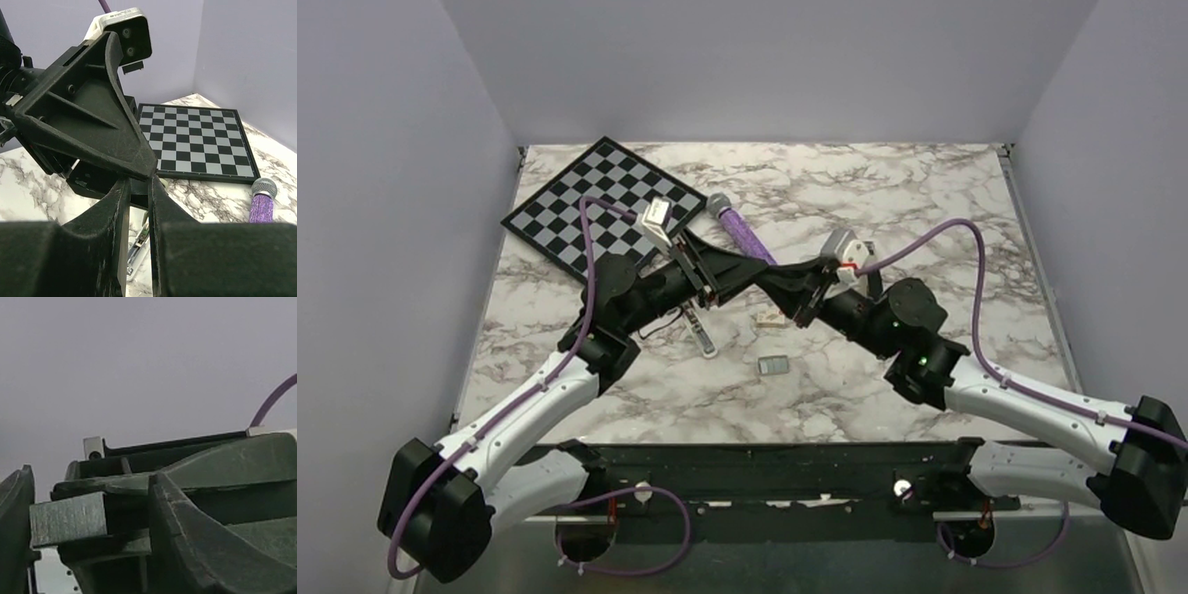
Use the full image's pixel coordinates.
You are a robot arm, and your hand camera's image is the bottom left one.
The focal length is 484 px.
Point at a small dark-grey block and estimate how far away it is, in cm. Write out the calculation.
Pixel: (70, 522)
Edge pixels: (63, 500), (71, 539)
Size in pixels = √((71 − 63)² + (539 − 500)²) = 40 px
Actual size ≈ 1.1 cm
Distance = focal length × actual size ÷ size in pixels = 484 × 1.1 ÷ 40 = 13.3 cm
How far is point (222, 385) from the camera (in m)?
0.75
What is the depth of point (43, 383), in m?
0.78
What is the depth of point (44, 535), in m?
0.14
